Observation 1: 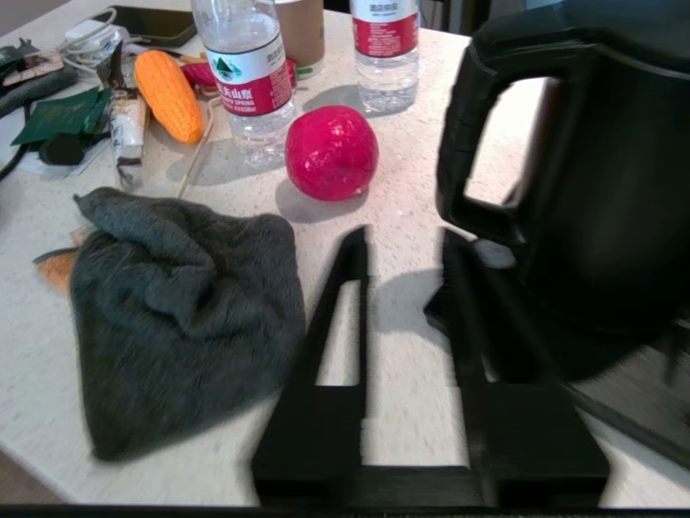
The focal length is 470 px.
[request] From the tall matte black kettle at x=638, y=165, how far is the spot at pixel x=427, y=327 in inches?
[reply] 6.7 inches
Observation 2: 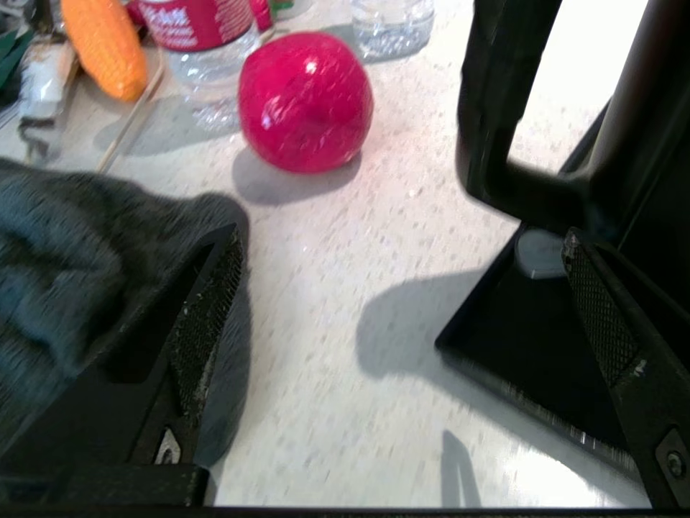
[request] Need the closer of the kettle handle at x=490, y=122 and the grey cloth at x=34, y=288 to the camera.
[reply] The kettle handle
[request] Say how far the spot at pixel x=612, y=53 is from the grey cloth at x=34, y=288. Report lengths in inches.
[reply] 15.5 inches
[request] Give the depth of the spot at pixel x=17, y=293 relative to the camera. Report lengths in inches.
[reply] 9.0 inches
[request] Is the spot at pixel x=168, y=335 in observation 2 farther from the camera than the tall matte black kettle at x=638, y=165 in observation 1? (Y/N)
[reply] N
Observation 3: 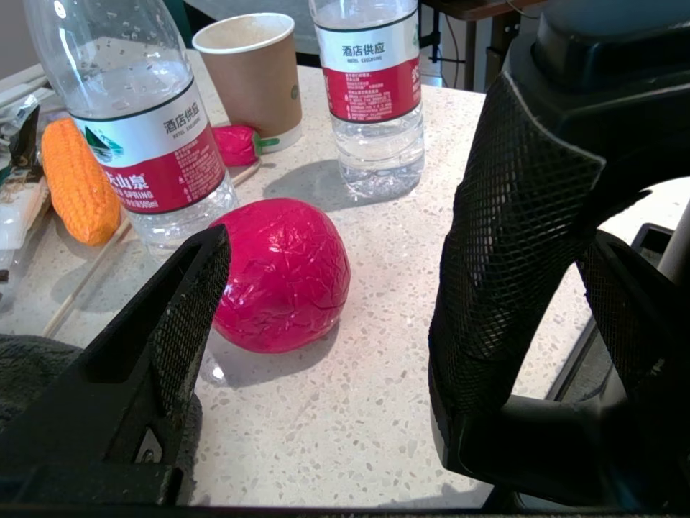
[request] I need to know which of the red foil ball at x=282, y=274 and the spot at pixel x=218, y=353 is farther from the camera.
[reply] The spot at pixel x=218, y=353
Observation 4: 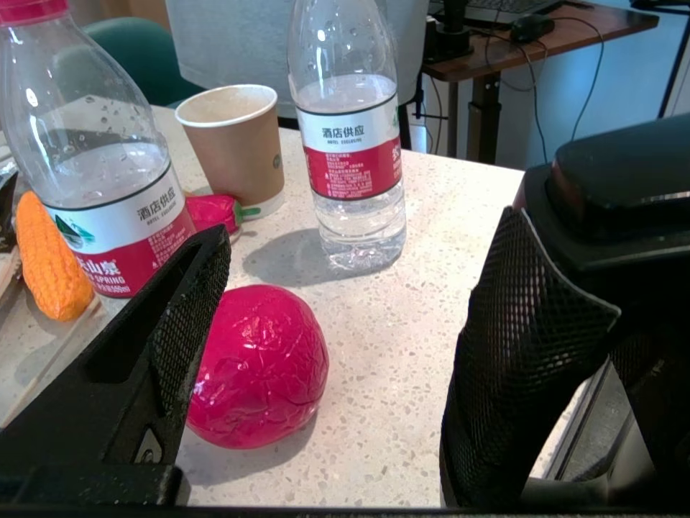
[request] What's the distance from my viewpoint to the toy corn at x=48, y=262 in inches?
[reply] 13.0 inches
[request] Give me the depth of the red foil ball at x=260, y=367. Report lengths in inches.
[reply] 8.0 inches
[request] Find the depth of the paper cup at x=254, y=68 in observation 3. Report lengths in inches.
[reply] 14.1 inches
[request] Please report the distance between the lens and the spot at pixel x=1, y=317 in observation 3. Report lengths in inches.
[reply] 12.1 inches
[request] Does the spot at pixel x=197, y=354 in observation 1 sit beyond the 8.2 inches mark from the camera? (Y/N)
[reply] Y
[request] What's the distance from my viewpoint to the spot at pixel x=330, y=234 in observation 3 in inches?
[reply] 9.2 inches
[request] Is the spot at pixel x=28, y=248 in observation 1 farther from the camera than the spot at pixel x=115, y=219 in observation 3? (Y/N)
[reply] Y
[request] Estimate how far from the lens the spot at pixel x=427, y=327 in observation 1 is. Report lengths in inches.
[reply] 13.2 inches
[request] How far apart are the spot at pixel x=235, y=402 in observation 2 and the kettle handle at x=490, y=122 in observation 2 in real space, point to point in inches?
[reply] 6.1 inches
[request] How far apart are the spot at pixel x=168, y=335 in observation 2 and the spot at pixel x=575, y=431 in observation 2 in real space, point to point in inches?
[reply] 6.3 inches
